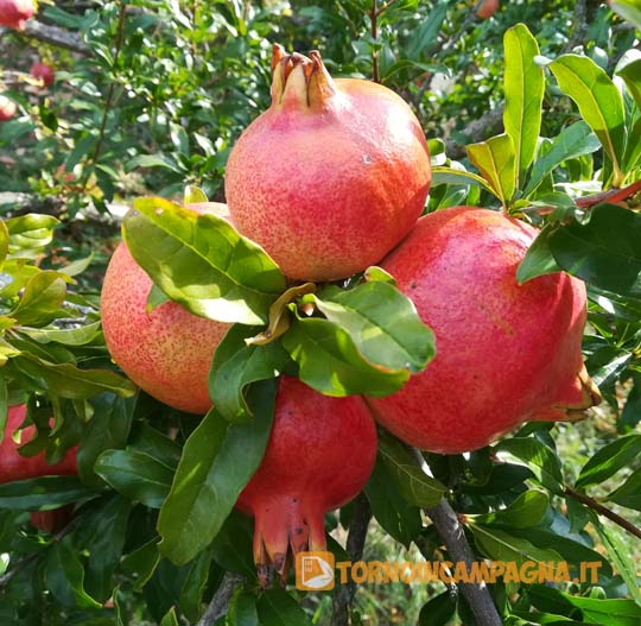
viewer distance to the green leaf near 213,475	40.8 cm
the branch near 55,37 or the pomegranate crown near 299,80 farther away	the branch
the branch near 55,37 grip opening	2.0 cm
longest side of the green leaf near 213,475	7.9 cm
the pomegranate crown near 299,80 breadth	2.6 cm
width of the green leaf near 213,475	2.6 cm
